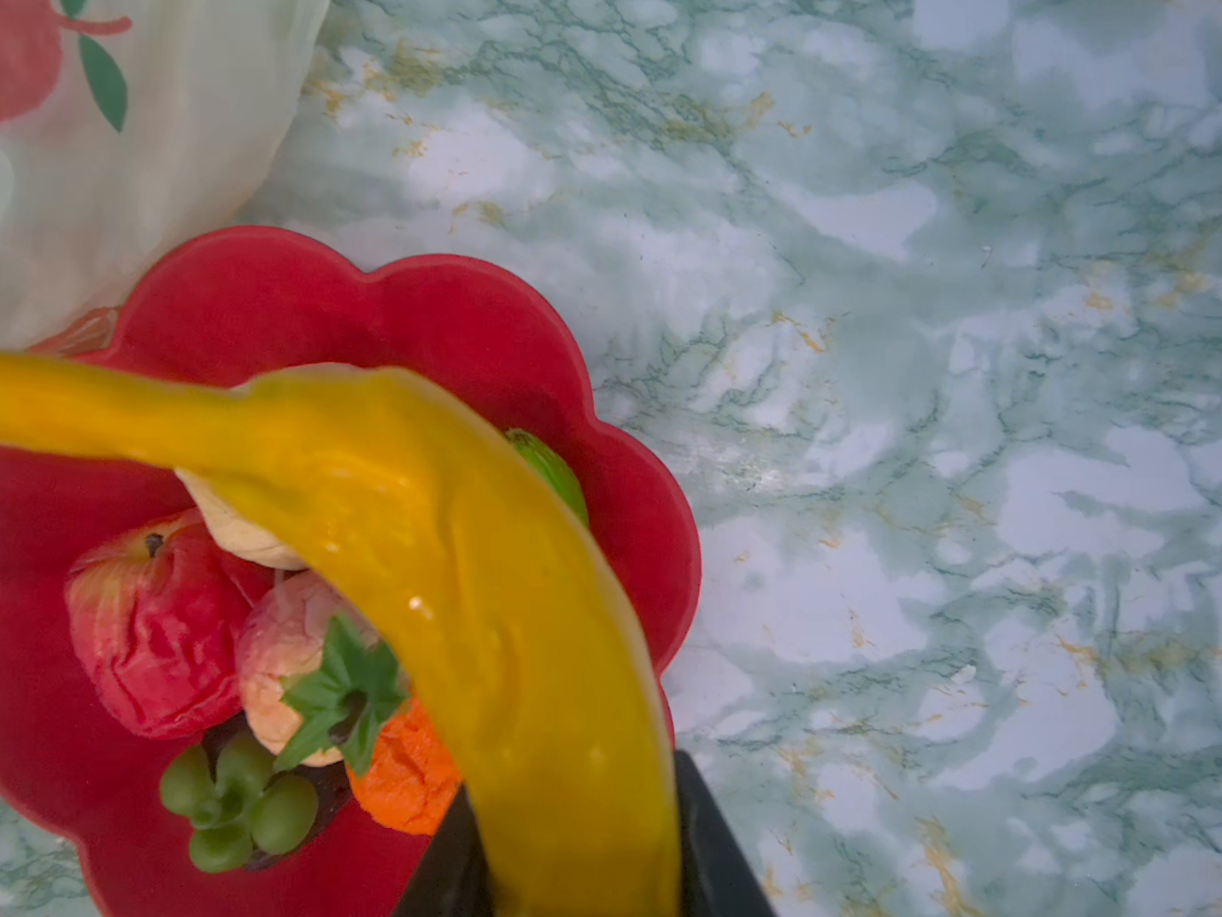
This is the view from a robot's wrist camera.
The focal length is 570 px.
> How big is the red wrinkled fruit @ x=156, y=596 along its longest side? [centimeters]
Around 6.8 cm
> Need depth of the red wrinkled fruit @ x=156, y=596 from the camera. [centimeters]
Around 17.8 cm
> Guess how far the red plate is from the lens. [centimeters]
Around 19.8 cm
